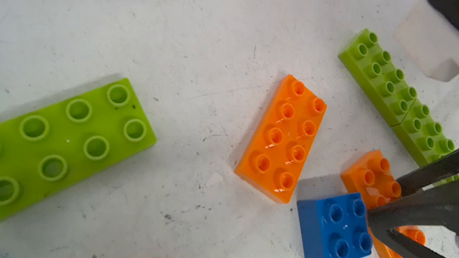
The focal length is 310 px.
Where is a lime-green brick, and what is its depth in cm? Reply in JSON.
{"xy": [32, 155], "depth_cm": 11.8}
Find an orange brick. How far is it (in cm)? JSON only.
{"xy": [271, 165], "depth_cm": 16.5}
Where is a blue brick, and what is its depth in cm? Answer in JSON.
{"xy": [336, 239], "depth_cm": 16.1}
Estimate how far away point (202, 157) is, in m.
0.16
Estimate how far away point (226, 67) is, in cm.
17.9
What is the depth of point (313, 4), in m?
0.22
